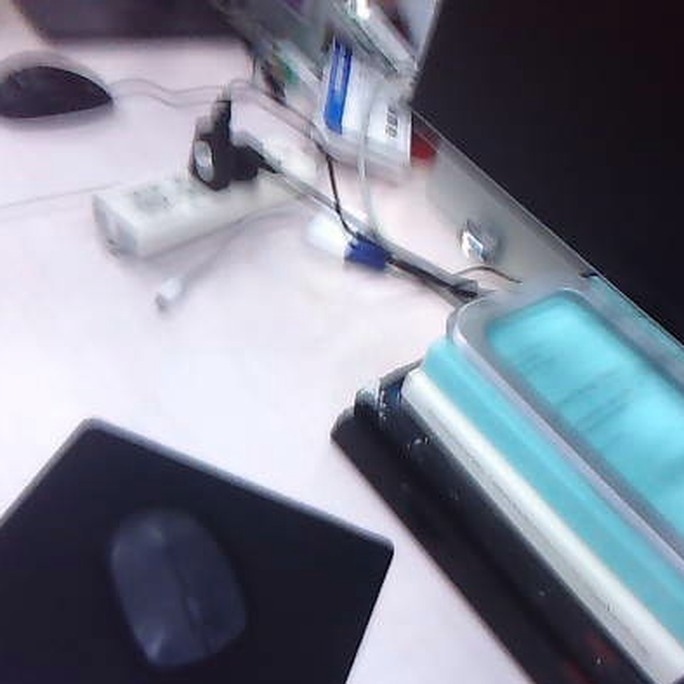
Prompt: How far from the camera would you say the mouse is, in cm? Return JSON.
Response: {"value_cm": 43.3}

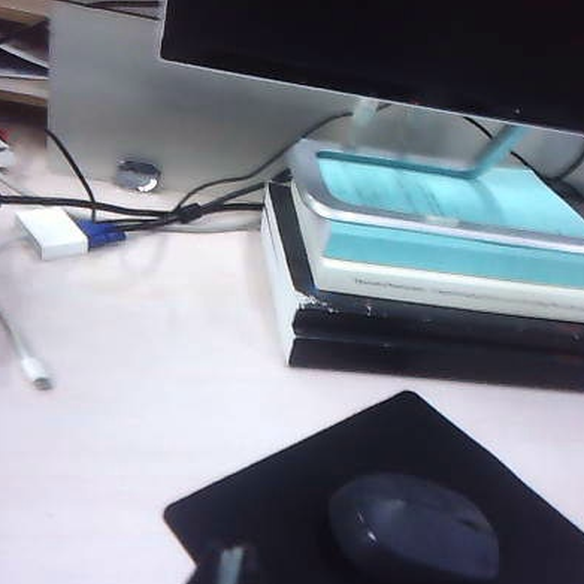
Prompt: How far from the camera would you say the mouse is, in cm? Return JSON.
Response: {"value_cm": 36.0}

